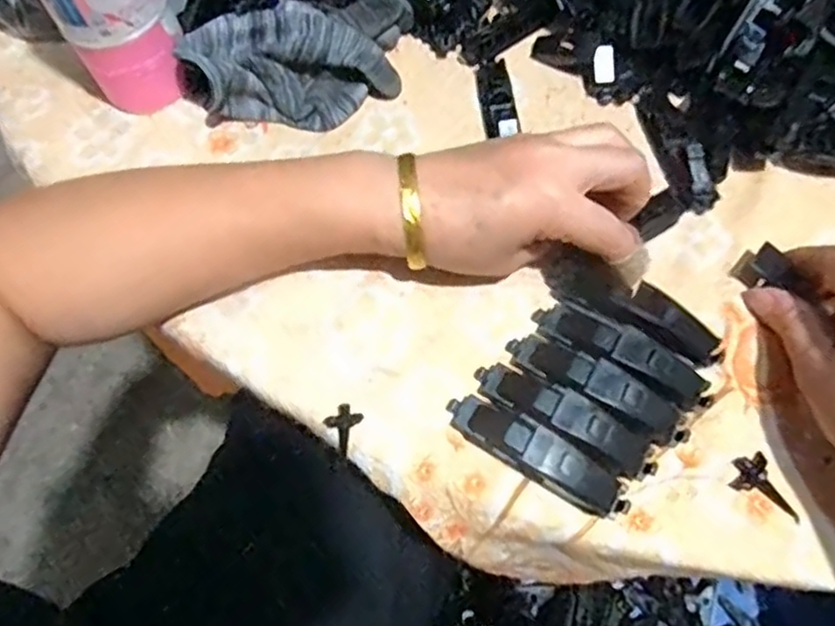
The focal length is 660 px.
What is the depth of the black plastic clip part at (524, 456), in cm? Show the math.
Edge pixels: (454, 402), (620, 504)
Actual span ~ 8.4 cm
Span in the image = sqrt((620 - 454)**2 + (504 - 402)**2) = 195 px
Distance from the camera = focal length * actual span / span in the image = 660 * 8.4 / 195 = 28.4 cm
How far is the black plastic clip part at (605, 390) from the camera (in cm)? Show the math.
Edge pixels: (515, 341), (679, 432)
Actual span ~ 8.5 cm
Span in the image = sqrt((679 - 515)**2 + (432 - 341)**2) = 188 px
Distance from the camera = focal length * actual span / span in the image = 660 * 8.5 / 188 = 29.8 cm
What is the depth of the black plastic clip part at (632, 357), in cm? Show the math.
Edge pixels: (539, 311), (702, 397)
Actual span ~ 8.4 cm
Span in the image = sqrt((702 - 539)**2 + (397 - 311)**2) = 184 px
Distance from the camera = focal length * actual span / span in the image = 660 * 8.4 / 184 = 30.1 cm
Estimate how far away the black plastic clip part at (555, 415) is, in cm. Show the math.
Edge pixels: (485, 369), (645, 466)
Actual span ~ 8.2 cm
Span in the image = sqrt((645 - 485)**2 + (466 - 369)**2) = 187 px
Distance from the camera = focal length * actual span / span in the image = 660 * 8.2 / 187 = 28.9 cm
